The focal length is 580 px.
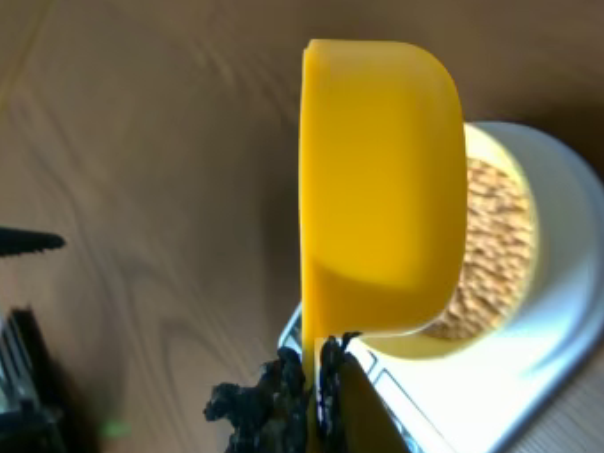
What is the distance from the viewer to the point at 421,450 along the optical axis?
329mm

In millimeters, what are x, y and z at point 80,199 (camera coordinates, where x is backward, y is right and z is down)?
(-671, -259, -32)

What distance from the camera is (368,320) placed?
4.00 inches

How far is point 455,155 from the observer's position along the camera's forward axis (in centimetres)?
10.6

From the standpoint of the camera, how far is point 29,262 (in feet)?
2.408

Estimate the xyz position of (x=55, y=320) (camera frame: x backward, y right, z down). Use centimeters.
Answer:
(-66.3, -28.2, 10.8)

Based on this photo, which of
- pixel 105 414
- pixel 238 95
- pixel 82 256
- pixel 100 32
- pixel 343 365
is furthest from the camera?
pixel 100 32

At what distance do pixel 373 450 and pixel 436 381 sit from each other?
0.276m

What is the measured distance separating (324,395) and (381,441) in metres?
0.016

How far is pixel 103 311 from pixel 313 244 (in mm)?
549

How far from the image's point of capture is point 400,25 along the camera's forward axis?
410 millimetres

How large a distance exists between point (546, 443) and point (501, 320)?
8.0cm

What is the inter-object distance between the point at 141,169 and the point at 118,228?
0.067 meters

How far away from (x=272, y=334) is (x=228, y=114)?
20.5 centimetres

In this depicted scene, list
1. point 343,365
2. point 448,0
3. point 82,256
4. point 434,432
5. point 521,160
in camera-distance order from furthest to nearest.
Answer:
point 82,256, point 448,0, point 434,432, point 521,160, point 343,365

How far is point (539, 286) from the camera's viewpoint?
0.275 meters

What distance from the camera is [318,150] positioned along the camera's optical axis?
0.101 metres

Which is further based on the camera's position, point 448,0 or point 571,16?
point 448,0

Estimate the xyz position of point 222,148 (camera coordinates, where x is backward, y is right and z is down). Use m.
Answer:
(-0.517, -0.071, -0.071)

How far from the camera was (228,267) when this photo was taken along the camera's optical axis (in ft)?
1.599

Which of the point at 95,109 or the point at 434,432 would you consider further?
the point at 95,109

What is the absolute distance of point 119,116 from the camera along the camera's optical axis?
0.646 m

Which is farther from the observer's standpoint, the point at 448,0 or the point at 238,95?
the point at 238,95
